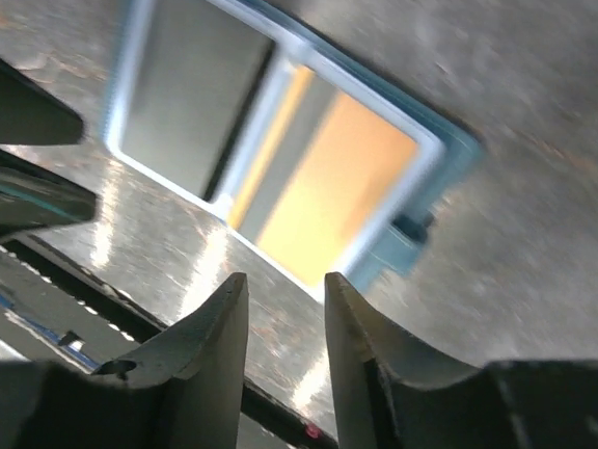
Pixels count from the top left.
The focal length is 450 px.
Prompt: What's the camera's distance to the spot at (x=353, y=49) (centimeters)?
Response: 16.9 cm

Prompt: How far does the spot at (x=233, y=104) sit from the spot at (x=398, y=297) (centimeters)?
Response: 11.6 cm

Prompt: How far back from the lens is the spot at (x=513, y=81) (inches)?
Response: 6.1 in

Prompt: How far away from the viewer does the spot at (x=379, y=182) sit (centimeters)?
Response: 17.3 cm

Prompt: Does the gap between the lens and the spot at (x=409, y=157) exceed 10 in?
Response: no

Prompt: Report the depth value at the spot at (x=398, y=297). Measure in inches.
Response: 8.4 in

